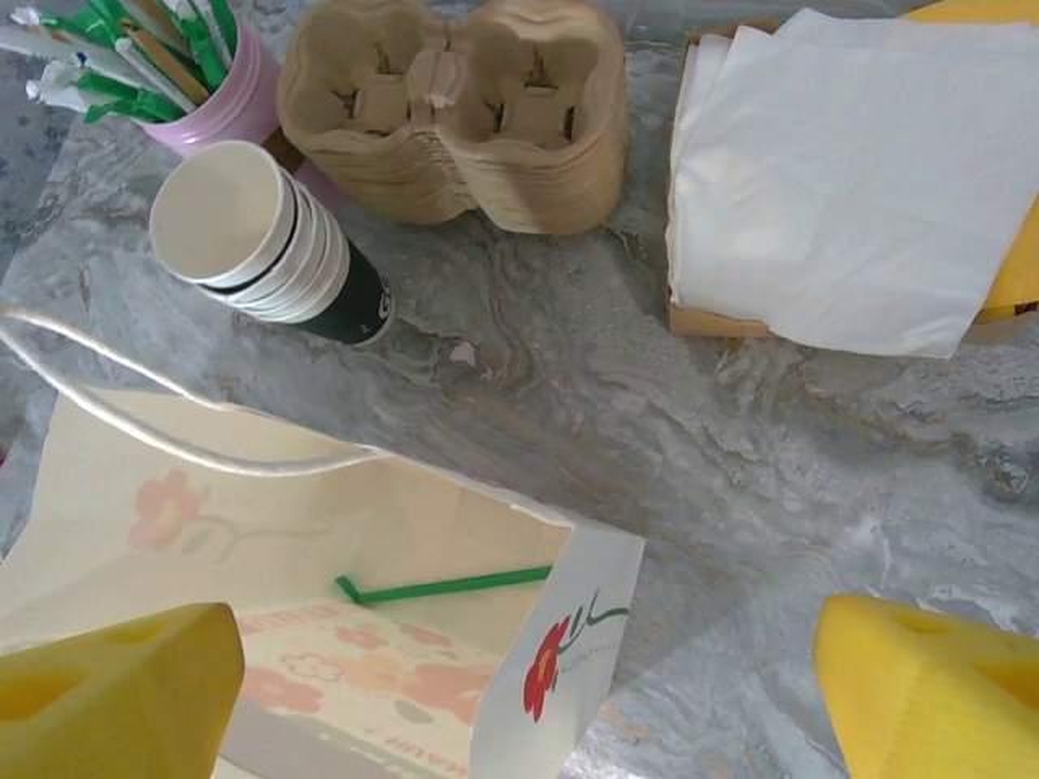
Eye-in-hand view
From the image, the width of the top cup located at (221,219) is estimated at 89 mm.
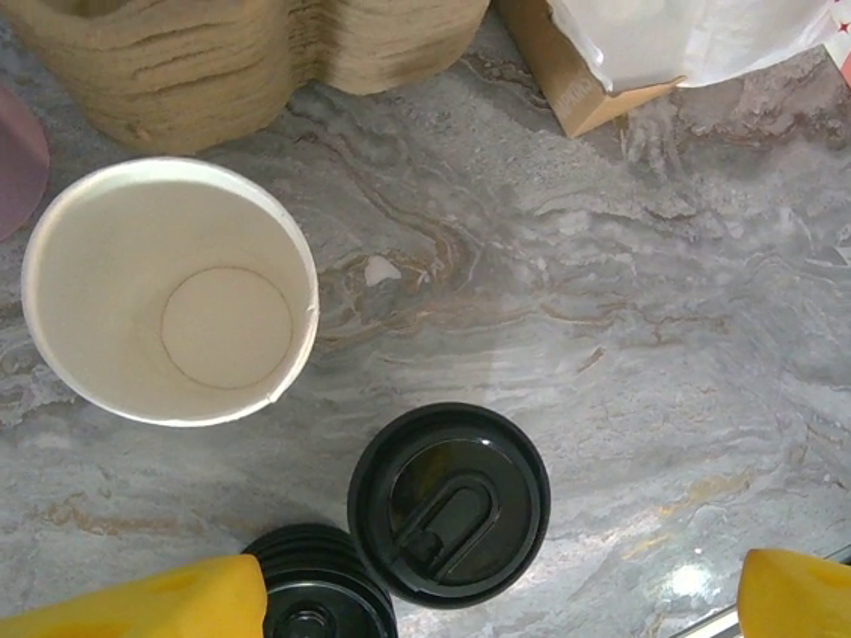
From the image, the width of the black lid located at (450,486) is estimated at 85 mm.
